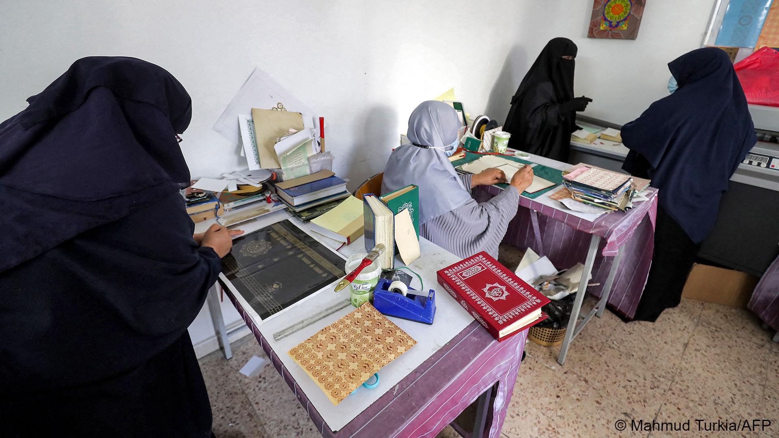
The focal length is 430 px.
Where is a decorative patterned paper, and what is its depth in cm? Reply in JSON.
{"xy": [351, 351], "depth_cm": 96.9}
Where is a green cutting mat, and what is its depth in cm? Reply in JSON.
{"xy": [536, 171], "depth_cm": 188.9}
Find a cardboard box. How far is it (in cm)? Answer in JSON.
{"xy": [719, 286], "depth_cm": 214.6}
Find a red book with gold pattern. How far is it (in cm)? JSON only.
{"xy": [493, 295], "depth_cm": 109.8}
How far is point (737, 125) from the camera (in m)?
1.750
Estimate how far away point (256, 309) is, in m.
1.110
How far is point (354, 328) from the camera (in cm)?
102.2
